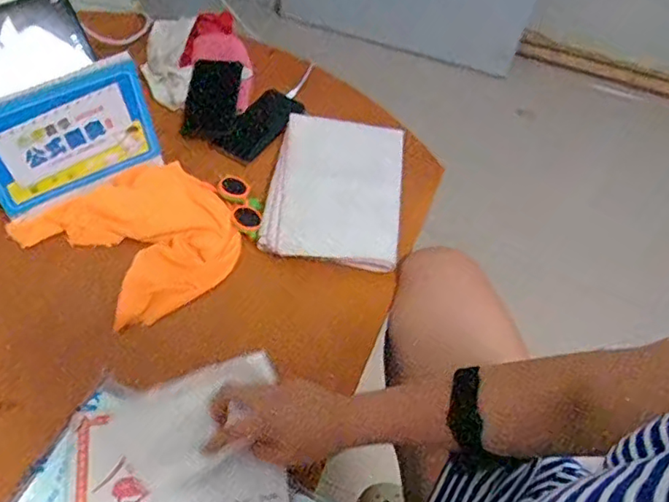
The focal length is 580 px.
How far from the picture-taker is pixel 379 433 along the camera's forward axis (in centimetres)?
52.9

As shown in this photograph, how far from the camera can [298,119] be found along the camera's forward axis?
832 millimetres

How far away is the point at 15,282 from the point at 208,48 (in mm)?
453

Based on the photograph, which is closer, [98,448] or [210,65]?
[98,448]

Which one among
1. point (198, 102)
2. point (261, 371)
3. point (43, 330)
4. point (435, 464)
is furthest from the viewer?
point (198, 102)

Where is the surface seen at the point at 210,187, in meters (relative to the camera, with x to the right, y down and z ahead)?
(-0.168, -0.086, 0.774)

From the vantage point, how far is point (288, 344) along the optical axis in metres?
0.72

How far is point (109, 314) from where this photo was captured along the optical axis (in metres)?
0.69

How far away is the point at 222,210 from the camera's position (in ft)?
2.43

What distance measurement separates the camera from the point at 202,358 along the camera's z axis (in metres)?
0.70

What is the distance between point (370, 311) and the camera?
2.354 feet

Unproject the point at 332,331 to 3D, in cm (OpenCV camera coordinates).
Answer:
(-0.3, 10.1, 71.8)

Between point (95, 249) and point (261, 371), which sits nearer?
point (261, 371)

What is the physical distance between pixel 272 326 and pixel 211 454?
190mm

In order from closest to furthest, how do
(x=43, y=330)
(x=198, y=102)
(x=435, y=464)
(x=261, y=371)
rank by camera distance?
(x=435, y=464)
(x=261, y=371)
(x=43, y=330)
(x=198, y=102)

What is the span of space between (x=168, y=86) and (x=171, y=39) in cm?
8.9

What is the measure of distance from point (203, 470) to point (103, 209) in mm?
360

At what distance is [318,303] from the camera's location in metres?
0.72

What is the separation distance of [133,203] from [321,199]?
0.806 ft

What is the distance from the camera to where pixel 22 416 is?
2.042 feet

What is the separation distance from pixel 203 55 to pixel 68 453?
60.6cm

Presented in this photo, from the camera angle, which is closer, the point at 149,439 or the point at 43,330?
the point at 149,439

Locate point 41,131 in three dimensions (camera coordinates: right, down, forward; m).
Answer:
(-0.345, -0.140, 0.663)
